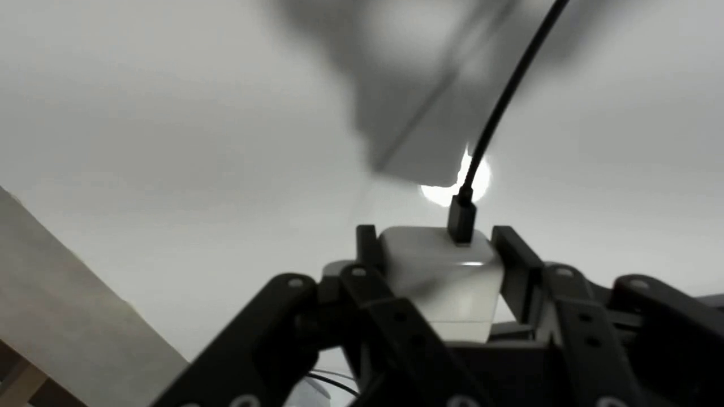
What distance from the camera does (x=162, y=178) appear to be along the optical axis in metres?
0.234

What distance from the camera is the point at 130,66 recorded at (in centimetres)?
19.6

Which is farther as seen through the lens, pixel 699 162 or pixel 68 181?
pixel 68 181

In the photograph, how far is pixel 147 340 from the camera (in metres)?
0.338

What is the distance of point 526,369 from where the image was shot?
0.291ft

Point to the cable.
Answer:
[500,110]

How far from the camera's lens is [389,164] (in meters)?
0.209

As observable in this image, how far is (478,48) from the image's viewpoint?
0.561 feet

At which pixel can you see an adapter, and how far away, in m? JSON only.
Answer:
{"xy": [441, 285], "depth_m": 0.143}

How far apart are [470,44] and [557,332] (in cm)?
12.2

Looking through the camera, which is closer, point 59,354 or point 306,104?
point 306,104

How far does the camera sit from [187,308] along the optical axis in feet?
0.994

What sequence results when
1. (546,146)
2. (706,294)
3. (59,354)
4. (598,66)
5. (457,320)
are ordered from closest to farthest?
(457,320) → (598,66) → (546,146) → (706,294) → (59,354)

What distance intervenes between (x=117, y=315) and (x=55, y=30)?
22.0 centimetres

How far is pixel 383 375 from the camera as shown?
0.289ft

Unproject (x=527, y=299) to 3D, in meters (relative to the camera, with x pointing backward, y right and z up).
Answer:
(-0.135, 0.054, -0.031)

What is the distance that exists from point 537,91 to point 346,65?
83mm

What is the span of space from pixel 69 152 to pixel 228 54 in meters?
0.119

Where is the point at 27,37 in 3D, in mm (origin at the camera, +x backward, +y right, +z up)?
(-194, -156, 79)
